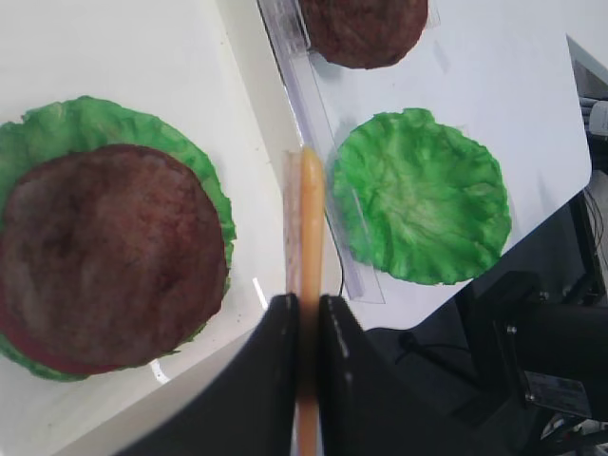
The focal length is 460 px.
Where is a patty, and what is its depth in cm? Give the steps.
Location: (115, 271)
Endpoints: (92, 152), (131, 365)
Apparent size = √((131 − 92)² + (365 − 152)²) = 217 px
Actual size ≈ 8.6 cm
Depth = focal length × actual size / apparent size = 460 × 8.6 / 217 = 18.2 cm
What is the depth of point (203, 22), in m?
0.261
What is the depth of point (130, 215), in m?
0.191
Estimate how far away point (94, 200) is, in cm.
18.3
